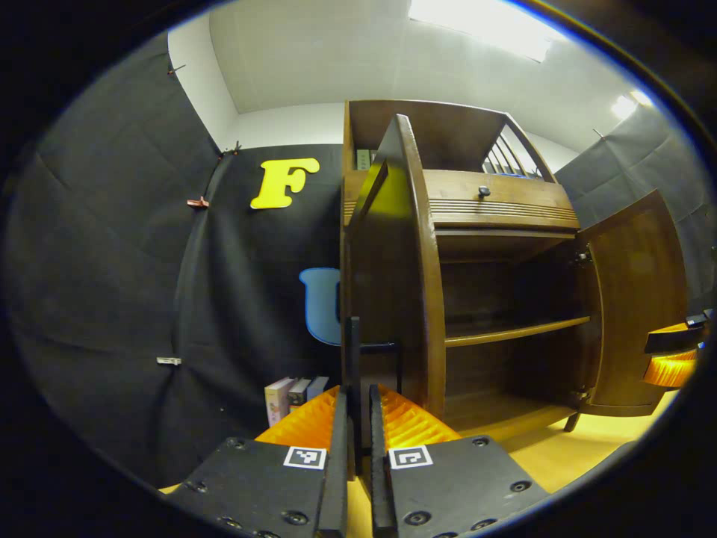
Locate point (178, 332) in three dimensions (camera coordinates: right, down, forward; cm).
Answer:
(-67.8, 27.0, 68.1)

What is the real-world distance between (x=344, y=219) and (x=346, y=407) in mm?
386

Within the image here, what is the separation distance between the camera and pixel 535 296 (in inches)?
24.21

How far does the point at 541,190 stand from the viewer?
1.417ft

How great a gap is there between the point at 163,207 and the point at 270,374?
2.653ft

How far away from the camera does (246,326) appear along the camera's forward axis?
2.603 ft

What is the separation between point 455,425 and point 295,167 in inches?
50.13

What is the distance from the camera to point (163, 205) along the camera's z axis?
625 millimetres

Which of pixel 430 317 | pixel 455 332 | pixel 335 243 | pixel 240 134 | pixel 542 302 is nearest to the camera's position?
pixel 430 317

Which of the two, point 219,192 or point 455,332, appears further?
point 219,192

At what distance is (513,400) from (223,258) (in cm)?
120.3

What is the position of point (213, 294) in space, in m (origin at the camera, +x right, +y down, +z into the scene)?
(-0.561, 0.112, 0.798)

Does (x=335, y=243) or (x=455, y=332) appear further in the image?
(x=335, y=243)

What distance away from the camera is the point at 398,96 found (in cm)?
153.8

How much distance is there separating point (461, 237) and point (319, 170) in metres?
0.816

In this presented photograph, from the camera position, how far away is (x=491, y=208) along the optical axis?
427 mm

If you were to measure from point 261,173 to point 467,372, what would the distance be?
127.1cm

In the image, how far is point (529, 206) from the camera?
421 millimetres

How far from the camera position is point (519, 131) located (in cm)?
55.0

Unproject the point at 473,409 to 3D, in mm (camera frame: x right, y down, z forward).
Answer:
(352, 482, 549)

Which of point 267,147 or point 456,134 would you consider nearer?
point 456,134

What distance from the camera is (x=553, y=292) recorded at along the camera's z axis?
51.5 cm

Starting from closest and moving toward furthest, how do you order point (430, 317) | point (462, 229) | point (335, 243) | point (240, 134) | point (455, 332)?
point (430, 317)
point (462, 229)
point (455, 332)
point (335, 243)
point (240, 134)
